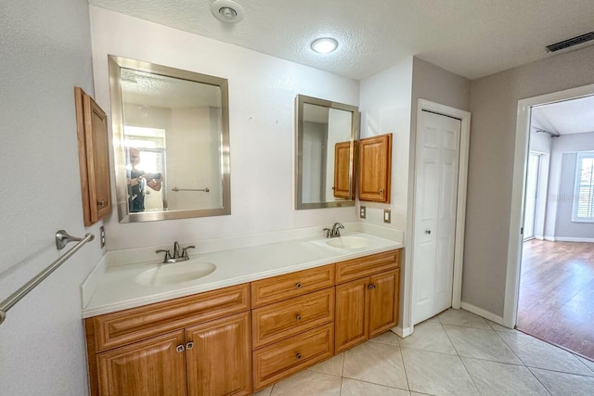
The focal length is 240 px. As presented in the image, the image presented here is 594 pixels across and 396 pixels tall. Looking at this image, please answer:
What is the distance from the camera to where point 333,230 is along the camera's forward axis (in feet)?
7.72

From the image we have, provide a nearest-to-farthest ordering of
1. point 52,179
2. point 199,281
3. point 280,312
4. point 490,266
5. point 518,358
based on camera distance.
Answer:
point 52,179
point 199,281
point 280,312
point 518,358
point 490,266

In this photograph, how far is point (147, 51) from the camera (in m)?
1.58

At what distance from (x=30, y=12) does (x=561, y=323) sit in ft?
13.8

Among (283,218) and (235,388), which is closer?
(235,388)

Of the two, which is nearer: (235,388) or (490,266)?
(235,388)

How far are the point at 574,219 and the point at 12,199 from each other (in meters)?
8.26

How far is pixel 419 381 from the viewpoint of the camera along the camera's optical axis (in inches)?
66.6

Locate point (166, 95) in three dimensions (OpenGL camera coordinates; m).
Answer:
(-0.91, 0.71, -1.65)

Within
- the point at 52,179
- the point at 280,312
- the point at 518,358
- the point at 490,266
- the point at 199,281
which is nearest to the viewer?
the point at 52,179

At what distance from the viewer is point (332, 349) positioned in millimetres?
1823

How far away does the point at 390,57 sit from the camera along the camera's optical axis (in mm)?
2025

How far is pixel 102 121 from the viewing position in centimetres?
138

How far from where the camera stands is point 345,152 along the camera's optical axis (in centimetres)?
248

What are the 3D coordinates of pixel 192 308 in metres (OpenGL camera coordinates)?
(-0.56, -0.60, -1.28)

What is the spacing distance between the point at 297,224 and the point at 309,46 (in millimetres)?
1497

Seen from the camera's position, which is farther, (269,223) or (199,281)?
(269,223)

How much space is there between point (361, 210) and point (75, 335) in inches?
90.6

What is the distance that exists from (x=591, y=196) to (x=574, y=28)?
565 centimetres

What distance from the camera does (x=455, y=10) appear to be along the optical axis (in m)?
1.47

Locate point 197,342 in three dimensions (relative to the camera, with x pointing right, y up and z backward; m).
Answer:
(-0.55, -0.80, -1.30)

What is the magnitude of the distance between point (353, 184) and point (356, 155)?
0.31 m

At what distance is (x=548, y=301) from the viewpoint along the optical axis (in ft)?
9.00
